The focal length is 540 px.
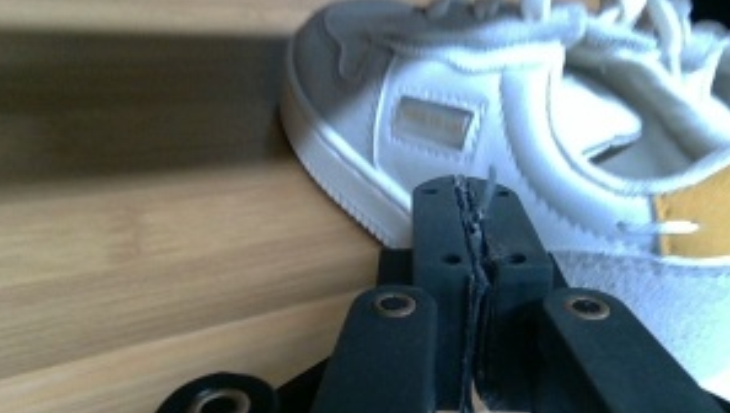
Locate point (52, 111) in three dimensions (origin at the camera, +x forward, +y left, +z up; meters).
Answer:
(0.161, 0.089, 0.027)

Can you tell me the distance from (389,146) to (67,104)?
0.10m

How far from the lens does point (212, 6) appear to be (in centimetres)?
22.1

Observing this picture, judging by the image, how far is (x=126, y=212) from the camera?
0.14 m

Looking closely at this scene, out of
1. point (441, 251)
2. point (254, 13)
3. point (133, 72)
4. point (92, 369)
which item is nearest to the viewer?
point (441, 251)

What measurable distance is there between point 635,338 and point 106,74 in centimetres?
17.2

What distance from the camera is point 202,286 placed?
0.435ft

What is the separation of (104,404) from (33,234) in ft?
0.15

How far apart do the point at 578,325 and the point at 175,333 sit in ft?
0.30

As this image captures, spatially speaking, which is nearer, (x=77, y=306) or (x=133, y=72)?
(x=77, y=306)

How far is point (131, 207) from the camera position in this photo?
144 mm

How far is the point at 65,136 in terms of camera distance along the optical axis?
0.15 m

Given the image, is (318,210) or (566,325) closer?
(566,325)

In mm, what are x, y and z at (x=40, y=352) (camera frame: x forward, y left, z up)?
(114, 65, -29)

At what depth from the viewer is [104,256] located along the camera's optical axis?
0.433 feet

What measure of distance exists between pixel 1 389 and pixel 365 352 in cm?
8.5

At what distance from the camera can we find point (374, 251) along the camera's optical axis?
0.496ft

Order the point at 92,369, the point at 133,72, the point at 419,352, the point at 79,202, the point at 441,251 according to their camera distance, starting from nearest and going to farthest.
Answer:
the point at 419,352, the point at 441,251, the point at 92,369, the point at 79,202, the point at 133,72

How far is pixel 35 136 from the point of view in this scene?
0.15 metres

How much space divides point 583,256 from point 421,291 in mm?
48

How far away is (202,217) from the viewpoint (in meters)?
0.15

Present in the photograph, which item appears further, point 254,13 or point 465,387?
point 254,13

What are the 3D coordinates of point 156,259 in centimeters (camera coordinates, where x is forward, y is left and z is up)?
(13.5, 5.0, -1.3)
